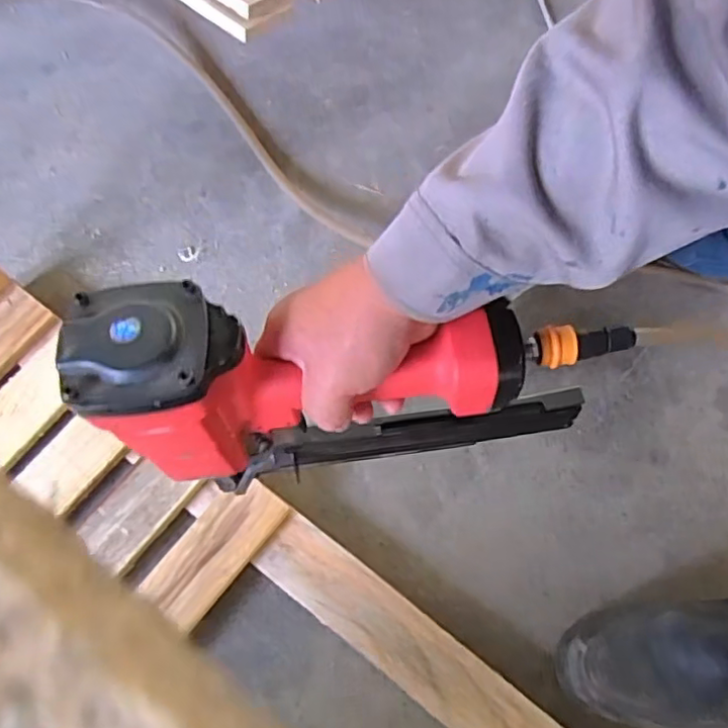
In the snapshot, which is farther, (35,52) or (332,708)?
(35,52)

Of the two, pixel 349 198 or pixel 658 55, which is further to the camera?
pixel 349 198

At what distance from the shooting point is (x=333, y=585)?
21.84 inches

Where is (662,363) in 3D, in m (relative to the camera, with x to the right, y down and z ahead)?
(0.312, 0.000, 0.635)

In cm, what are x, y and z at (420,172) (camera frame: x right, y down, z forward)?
(6.9, -23.0, 76.6)

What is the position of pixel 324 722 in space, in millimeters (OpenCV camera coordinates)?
(-35, 319, 539)

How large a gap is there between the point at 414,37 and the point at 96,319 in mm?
626

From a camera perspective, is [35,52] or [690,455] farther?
[35,52]

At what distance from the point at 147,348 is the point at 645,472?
489 millimetres

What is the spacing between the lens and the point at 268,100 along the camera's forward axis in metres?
0.788

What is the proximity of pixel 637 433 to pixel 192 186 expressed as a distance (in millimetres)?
560

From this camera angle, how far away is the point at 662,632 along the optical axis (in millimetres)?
509

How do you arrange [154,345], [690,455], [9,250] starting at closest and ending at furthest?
[154,345] → [690,455] → [9,250]

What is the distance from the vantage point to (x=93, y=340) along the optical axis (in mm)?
348

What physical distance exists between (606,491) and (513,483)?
0.090 meters

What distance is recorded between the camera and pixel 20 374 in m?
0.630

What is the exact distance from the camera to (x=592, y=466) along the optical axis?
0.605 metres

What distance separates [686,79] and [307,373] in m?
0.233

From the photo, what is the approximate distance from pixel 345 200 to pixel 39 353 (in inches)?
14.31

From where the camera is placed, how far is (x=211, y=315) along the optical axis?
0.358 metres

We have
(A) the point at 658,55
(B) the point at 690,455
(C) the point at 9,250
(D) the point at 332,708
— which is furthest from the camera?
(C) the point at 9,250

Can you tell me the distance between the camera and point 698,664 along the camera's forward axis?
19.36 inches

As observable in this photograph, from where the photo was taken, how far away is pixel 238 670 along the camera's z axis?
55.9 centimetres
